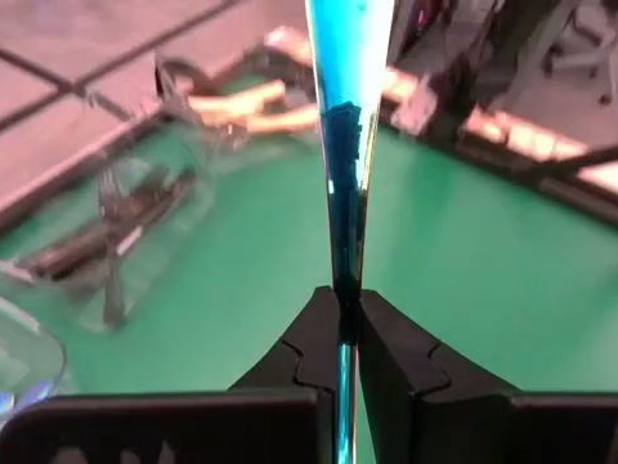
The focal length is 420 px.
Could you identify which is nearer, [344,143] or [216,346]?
[344,143]

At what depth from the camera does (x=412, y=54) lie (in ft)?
7.046

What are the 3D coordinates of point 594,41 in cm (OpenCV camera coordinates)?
(200.4, -133.6, 291.2)

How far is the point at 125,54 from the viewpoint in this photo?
220.5 centimetres

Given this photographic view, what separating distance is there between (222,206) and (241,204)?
25 millimetres

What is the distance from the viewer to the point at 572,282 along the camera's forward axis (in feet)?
1.730

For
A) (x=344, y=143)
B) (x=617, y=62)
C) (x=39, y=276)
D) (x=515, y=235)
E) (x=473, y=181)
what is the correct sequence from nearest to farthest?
(x=344, y=143)
(x=39, y=276)
(x=515, y=235)
(x=473, y=181)
(x=617, y=62)

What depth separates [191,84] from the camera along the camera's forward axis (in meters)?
0.640

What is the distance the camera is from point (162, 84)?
632 mm

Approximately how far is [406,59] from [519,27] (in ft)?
5.648

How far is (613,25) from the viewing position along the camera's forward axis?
2510 millimetres

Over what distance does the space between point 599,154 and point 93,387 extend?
2.197 feet

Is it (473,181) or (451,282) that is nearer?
(451,282)

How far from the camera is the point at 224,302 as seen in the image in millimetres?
445

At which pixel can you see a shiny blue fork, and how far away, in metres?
[343,154], 0.093 metres

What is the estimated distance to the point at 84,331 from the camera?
40.3 cm

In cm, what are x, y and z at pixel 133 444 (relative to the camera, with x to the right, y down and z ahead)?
(-1.6, 1.9, 3.6)

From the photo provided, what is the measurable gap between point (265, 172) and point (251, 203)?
63 mm
